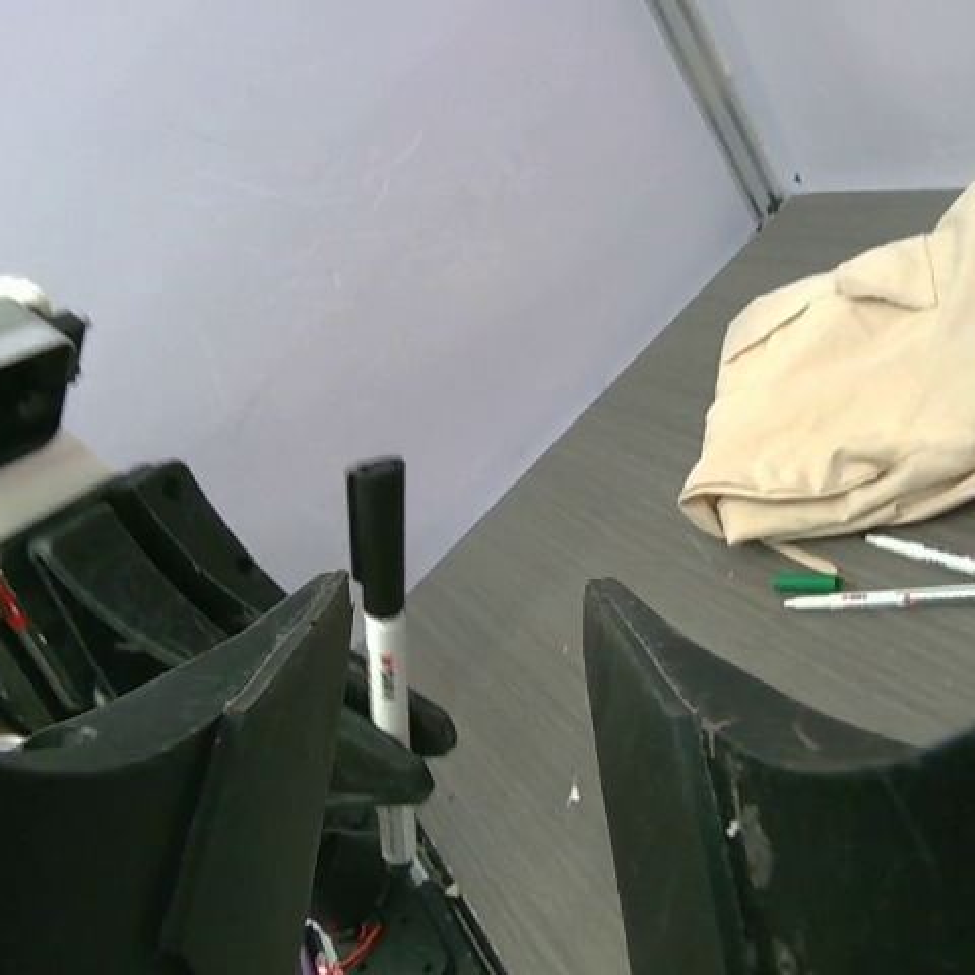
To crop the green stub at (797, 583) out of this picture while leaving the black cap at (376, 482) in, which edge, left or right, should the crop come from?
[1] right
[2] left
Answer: 1
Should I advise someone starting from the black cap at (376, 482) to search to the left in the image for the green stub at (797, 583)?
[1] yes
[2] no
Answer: 2
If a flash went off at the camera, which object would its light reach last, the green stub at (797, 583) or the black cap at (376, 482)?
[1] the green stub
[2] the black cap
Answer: 1
